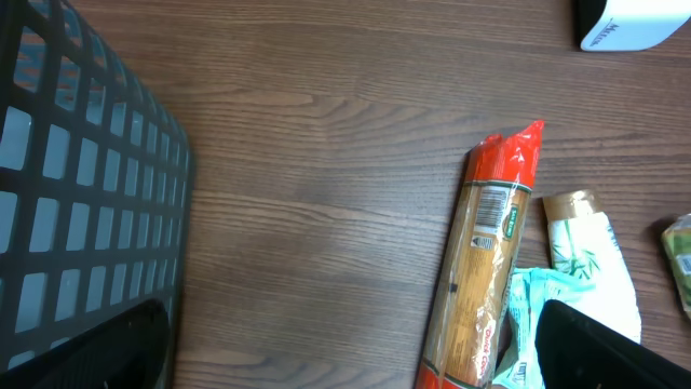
How much larger is the depth of point (x=513, y=19) than that of point (x=621, y=351)? Answer in inches. Round it. Format: JSON -> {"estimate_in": 14}
Tell me the distance from the viewpoint to point (x=41, y=243). Answer in inches. Round it. Format: JSON -> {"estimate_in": 7}
What is the depth value of point (x=45, y=109)? Answer in inches. Round it. Format: JSON -> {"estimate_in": 7}
Guess how far point (x=43, y=220) is from the lens. Answer in inches. Round it. Format: JSON -> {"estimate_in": 7}
Work out how far point (x=649, y=161) is from the camera's viewpoint. Answer in inches. Round it. Format: JSON -> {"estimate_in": 15}
Distance of point (x=621, y=351) relative to point (x=45, y=109)? Answer in inches. Round it. Format: JSON -> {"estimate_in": 9}
What distance separates point (x=468, y=138) from the camera? Answer in inches. Round it. Format: JSON -> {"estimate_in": 15}
Can you measure point (x=649, y=161) to point (x=43, y=220)? Answer in inches. Round it. Format: JSON -> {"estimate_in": 21}
